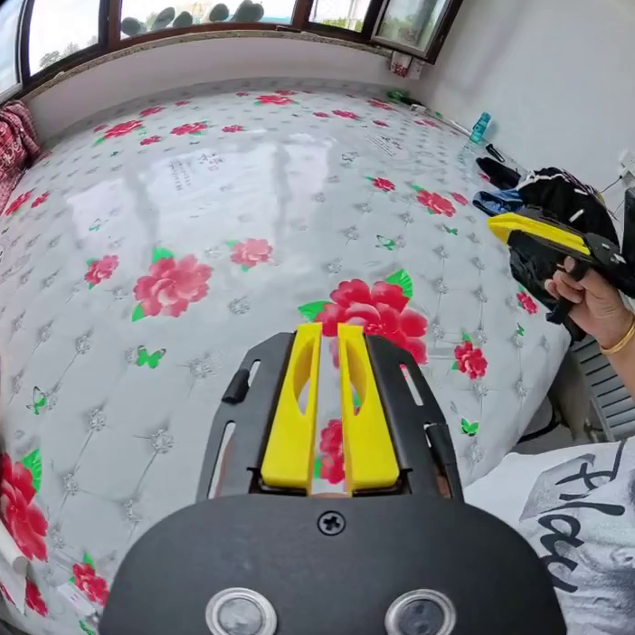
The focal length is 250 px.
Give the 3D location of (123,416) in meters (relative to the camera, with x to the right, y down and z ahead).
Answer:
(-0.231, 0.112, 0.237)

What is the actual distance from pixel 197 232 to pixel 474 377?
0.479 m

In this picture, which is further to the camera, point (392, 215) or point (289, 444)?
point (392, 215)

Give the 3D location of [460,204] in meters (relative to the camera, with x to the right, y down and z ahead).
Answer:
(0.363, -0.295, 0.553)

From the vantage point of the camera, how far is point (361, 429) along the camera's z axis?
73 mm

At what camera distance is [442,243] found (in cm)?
44.2

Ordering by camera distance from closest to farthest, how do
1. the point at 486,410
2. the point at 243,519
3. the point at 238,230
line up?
the point at 243,519 → the point at 486,410 → the point at 238,230

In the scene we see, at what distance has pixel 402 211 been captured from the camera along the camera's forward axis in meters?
0.478

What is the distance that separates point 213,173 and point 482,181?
33.61 inches

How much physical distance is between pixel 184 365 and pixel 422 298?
0.336 metres

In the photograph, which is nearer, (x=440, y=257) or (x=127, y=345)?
(x=127, y=345)

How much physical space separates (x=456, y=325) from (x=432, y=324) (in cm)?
4.4

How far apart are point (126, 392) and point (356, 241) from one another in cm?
39.5

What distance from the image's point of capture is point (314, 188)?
0.477 meters

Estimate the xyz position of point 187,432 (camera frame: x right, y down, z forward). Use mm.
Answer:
(-135, 115, 226)

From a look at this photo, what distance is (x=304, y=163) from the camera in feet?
1.745

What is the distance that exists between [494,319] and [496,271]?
0.442 ft

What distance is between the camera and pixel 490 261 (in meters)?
0.445

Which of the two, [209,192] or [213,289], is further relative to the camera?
[209,192]

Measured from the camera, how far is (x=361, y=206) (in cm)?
46.3

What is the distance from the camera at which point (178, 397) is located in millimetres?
246

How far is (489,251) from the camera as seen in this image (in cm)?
46.6

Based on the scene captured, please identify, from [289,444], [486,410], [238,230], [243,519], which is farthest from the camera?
[238,230]
